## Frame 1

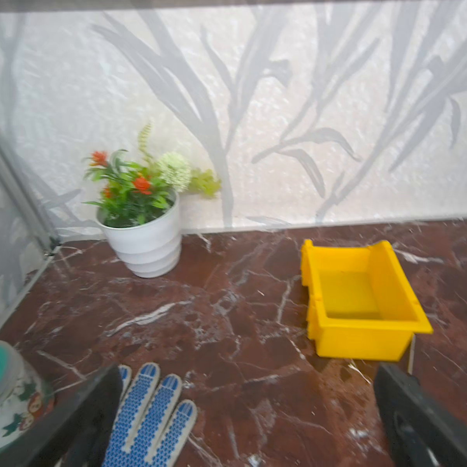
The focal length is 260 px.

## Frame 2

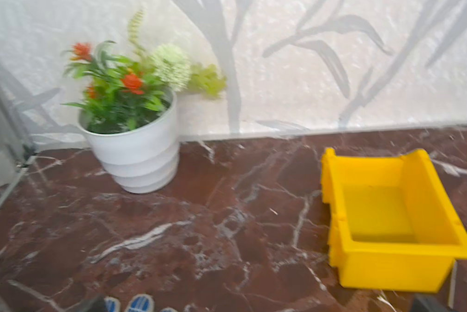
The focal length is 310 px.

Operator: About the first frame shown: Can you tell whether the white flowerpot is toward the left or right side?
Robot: left
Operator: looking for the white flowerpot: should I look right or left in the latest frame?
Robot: left
